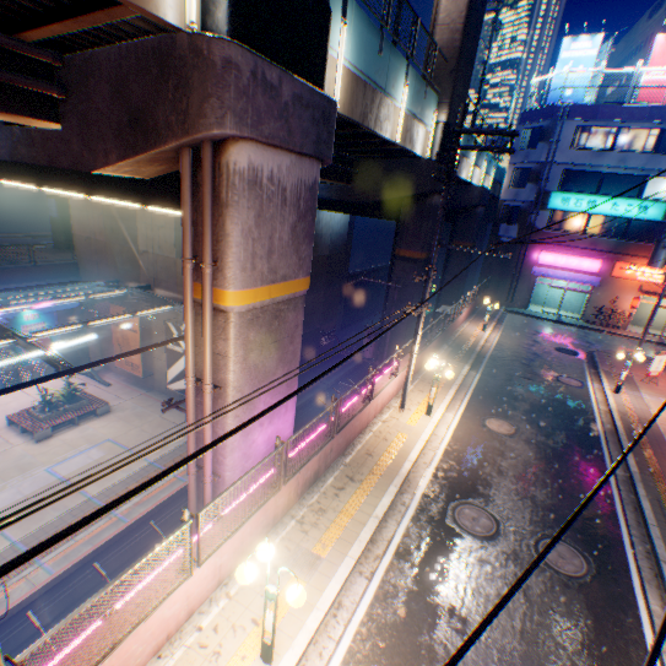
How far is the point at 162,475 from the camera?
1.92 metres

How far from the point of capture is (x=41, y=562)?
13.6 metres

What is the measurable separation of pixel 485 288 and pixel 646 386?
1811 centimetres

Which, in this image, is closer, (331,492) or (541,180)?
(331,492)

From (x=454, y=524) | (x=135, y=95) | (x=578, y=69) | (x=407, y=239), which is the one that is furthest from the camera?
(x=578, y=69)

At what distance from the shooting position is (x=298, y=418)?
86.6 ft

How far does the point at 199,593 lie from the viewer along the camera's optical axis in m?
6.69

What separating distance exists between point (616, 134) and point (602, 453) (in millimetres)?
27083

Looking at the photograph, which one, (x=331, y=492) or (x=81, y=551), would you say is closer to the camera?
(x=331, y=492)

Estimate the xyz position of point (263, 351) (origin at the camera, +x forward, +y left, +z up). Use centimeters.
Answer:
(960, 170, -48)

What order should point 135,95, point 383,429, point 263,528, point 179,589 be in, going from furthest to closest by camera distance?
1. point 383,429
2. point 263,528
3. point 135,95
4. point 179,589

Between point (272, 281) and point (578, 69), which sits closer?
point (272, 281)

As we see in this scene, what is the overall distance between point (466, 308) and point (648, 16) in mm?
70243

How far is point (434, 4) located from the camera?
59.8 feet

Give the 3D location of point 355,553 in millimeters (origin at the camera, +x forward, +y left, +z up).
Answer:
(8303, -489, -4845)

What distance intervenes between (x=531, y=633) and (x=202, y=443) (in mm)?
8203

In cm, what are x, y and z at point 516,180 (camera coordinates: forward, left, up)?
(3518, -1621, 1325)

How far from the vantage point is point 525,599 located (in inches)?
312

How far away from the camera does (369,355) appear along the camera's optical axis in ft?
67.7

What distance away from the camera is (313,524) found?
8968 mm

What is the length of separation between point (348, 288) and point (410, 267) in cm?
2143

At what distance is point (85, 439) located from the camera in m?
20.3

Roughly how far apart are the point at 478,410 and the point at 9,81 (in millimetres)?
16449
